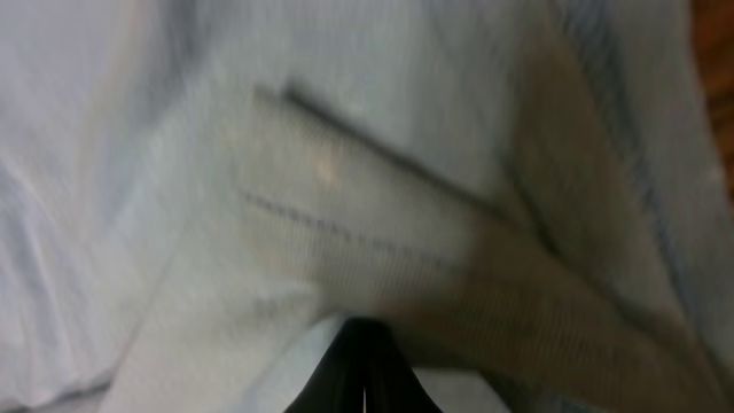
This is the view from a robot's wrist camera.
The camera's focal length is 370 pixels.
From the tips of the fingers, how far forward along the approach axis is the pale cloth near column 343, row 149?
0.3 inches

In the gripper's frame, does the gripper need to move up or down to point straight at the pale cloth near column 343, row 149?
up

